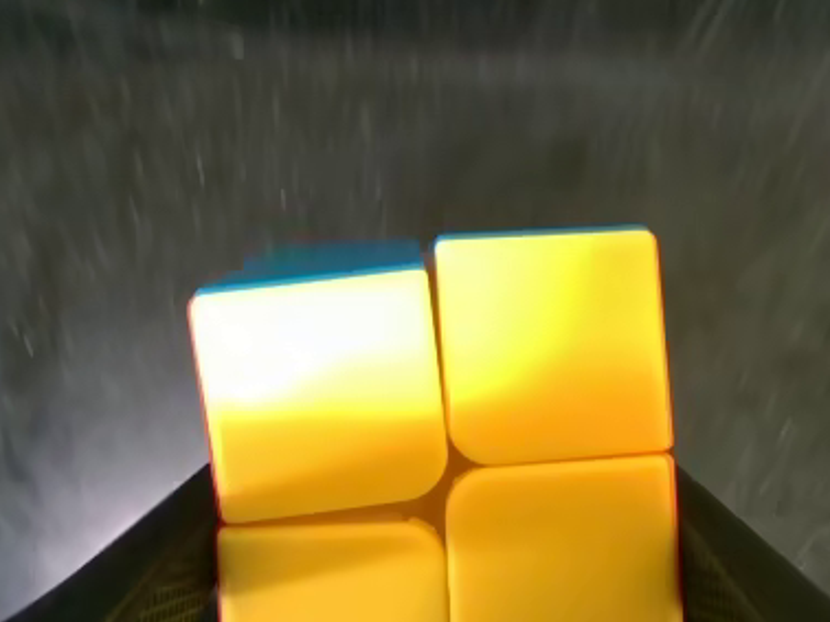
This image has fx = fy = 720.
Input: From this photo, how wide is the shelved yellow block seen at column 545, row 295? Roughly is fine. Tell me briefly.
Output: About 25 millimeters across.
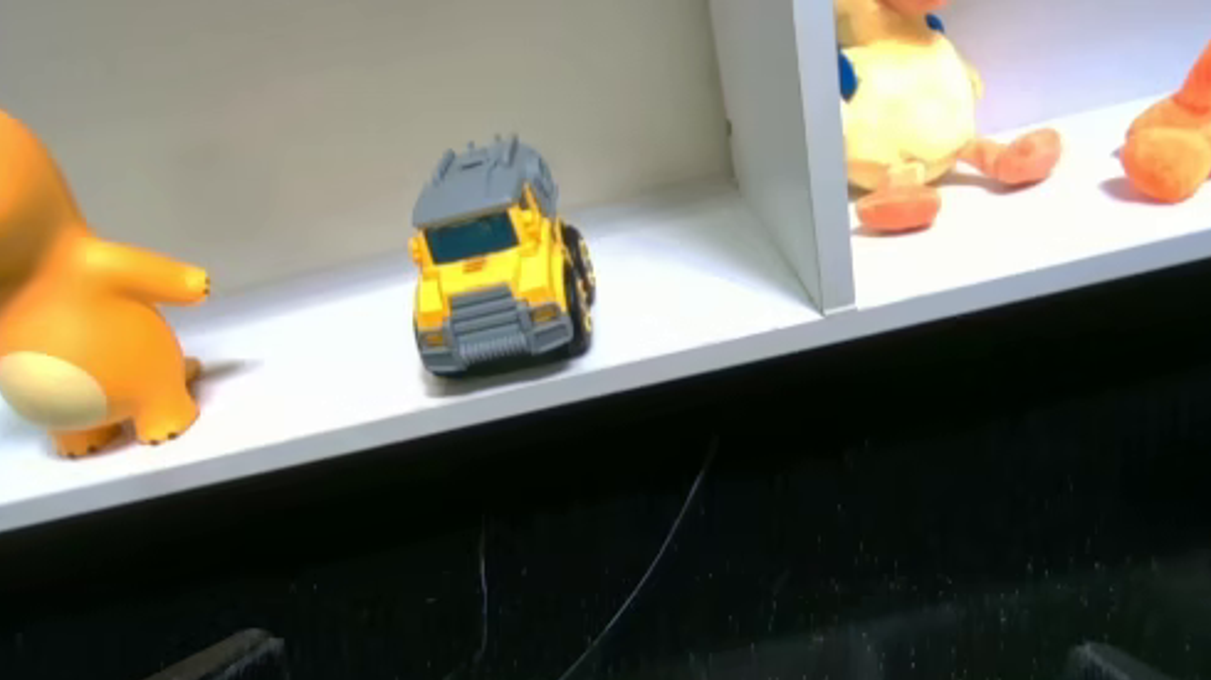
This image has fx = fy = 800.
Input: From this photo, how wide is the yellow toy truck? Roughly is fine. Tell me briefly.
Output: About 65 millimeters across.
